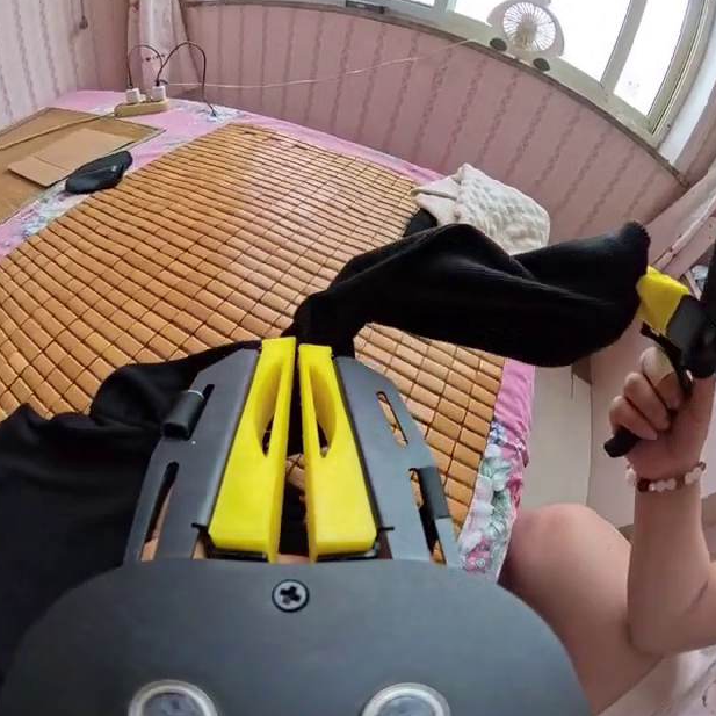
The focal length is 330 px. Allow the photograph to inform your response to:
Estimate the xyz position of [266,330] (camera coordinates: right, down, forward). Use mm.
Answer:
(-146, -44, 507)

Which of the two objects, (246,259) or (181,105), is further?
(181,105)

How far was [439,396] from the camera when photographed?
1.723ft

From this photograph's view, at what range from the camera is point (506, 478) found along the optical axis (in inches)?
19.44

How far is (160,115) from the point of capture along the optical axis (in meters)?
0.883

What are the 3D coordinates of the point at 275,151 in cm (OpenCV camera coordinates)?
(-23.2, -62.7, 84.7)

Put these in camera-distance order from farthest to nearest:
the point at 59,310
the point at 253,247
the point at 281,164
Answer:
the point at 281,164
the point at 253,247
the point at 59,310

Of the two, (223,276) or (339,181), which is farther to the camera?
(339,181)

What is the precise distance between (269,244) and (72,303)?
1.322 feet

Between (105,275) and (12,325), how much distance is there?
0.208 meters

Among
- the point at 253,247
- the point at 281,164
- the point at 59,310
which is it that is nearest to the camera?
the point at 59,310

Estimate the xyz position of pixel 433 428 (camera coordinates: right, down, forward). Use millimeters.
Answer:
(117, 108, 493)

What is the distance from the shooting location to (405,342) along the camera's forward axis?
557 millimetres

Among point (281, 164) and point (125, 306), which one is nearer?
point (125, 306)

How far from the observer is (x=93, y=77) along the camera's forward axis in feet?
2.947

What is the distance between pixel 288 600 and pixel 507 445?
0.551 m

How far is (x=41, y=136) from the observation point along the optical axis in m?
0.683

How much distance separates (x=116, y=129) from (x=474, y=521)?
1512 mm

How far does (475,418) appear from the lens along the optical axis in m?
0.523

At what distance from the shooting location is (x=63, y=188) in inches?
22.44

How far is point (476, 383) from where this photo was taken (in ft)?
1.839

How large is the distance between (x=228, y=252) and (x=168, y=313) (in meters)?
0.181

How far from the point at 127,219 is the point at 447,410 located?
2.485ft
